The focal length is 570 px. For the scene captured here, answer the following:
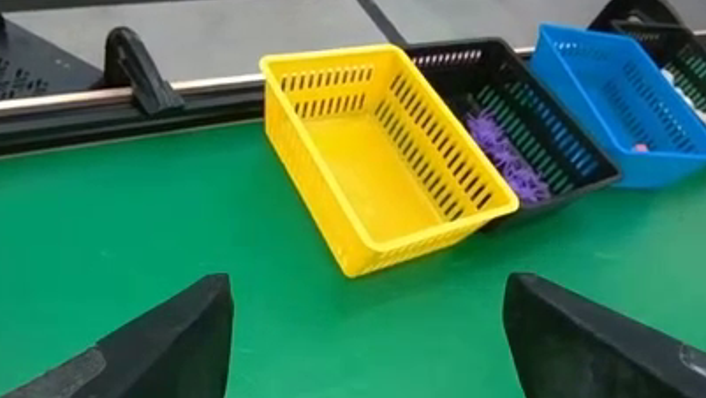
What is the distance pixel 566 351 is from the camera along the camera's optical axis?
0.087 meters

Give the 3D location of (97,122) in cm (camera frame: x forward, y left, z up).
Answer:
(32.5, 15.0, 4.5)

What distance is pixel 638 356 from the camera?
7.2 cm

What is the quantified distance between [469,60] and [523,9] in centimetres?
210.6

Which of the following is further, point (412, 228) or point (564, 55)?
point (564, 55)

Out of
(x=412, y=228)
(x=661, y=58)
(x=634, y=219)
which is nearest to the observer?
(x=412, y=228)

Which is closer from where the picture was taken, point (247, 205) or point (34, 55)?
point (247, 205)

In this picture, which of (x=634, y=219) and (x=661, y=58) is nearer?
(x=634, y=219)

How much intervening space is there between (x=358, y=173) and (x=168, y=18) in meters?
1.437

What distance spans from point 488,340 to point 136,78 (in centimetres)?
26.4

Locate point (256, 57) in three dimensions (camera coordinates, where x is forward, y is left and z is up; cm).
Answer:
(163.3, 28.1, 40.9)

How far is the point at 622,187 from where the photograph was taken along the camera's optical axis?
1.596 ft

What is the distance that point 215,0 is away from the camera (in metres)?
1.746

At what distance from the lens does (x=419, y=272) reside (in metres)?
0.360

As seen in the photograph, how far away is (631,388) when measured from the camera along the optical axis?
7.2 cm

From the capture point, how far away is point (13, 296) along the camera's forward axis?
265 millimetres

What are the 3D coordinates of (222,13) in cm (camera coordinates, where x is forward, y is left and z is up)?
(171.7, 39.9, 56.6)

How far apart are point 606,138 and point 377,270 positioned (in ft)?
0.673

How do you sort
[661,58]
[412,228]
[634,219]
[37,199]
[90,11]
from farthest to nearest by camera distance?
[90,11]
[661,58]
[634,219]
[412,228]
[37,199]

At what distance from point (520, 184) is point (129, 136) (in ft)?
0.899

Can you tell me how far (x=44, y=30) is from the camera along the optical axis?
1.436 meters

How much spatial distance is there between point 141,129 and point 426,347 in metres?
0.215

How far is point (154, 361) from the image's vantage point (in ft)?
0.223
